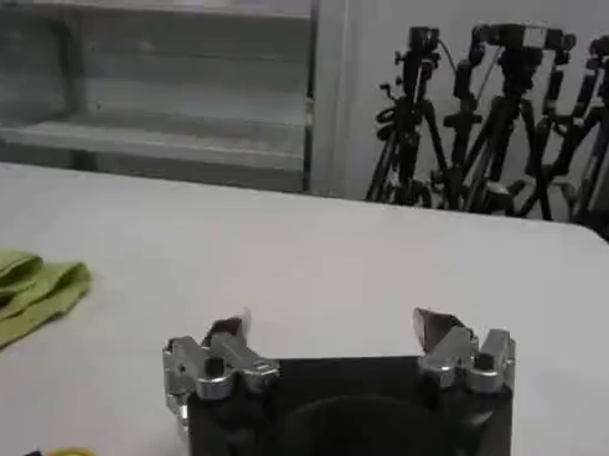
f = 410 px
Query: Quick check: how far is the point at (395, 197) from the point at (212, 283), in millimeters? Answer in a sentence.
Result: The direct distance between the point at (395, 197) and the point at (212, 283) works out to 781 millimeters.
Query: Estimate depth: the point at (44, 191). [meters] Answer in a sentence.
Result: The z-distance from the camera to the point at (44, 191) is 0.610 meters.
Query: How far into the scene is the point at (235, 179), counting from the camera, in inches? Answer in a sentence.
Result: From the lens, the point at (235, 179) is about 59.0 inches away.
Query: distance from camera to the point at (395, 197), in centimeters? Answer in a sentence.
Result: The point at (395, 197) lies at roughly 109.7 centimeters from the camera.
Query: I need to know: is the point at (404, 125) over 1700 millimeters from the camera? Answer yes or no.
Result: no
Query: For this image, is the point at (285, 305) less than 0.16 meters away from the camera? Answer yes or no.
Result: no
